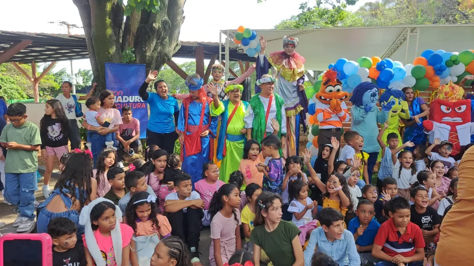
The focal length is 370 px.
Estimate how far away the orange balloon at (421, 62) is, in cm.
642.2
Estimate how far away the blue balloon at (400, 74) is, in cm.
626.6
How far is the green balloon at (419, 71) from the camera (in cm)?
623.4
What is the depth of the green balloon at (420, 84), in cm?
635.2
